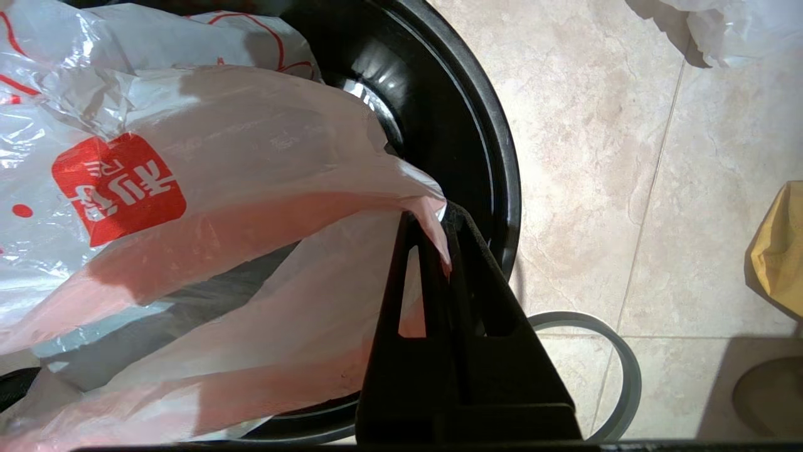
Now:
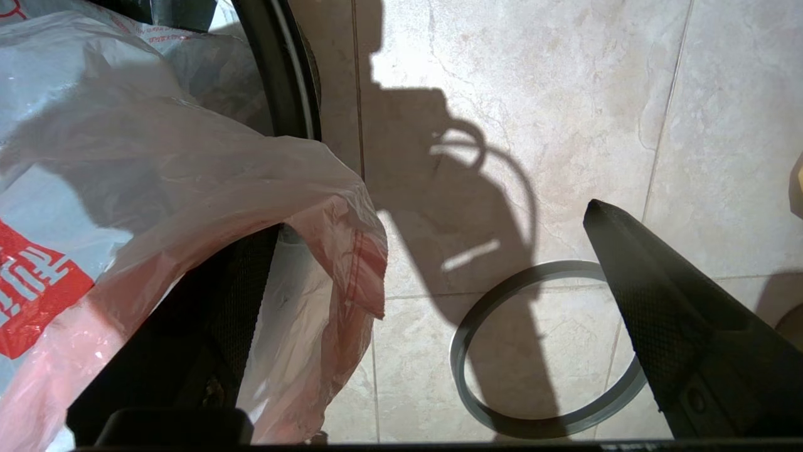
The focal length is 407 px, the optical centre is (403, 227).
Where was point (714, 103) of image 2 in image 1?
[687, 192]
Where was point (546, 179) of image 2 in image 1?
[553, 241]
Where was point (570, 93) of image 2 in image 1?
[577, 174]
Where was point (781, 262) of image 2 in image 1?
[740, 327]
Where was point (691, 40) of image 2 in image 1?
[670, 144]
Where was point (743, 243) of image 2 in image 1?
[709, 309]
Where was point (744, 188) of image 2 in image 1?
[709, 262]
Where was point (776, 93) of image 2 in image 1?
[733, 190]
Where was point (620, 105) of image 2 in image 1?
[614, 187]
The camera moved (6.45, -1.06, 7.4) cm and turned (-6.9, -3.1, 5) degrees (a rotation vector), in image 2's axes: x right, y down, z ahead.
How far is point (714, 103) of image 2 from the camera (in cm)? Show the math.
Match in image 1: (687, 192)
Lens distortion: small
With the camera's turn undone = (687, 192) rotated by (6.9, 3.1, -5) degrees = (721, 112)
Parallax in y = 112 - 103 = 9 px, too small to triangulate
Depth: about 39.7 cm
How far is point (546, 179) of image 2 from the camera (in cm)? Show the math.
Match in image 1: (553, 241)
Lens distortion: small
With the camera's turn undone = (553, 241) rotated by (6.9, 3.1, -5) degrees = (578, 177)
Parallax in x = 578 - 546 = 32 px
Pixels from centre = 578 - 403 = 175 px
Depth = (focal length * move right - pixels from centre * move ahead) / parallax = (407 * 6.45 - 175 * 7.4) / 32 = (2625.15 - 1295) / 32 = 1330.15 / 32 = 41.6 cm
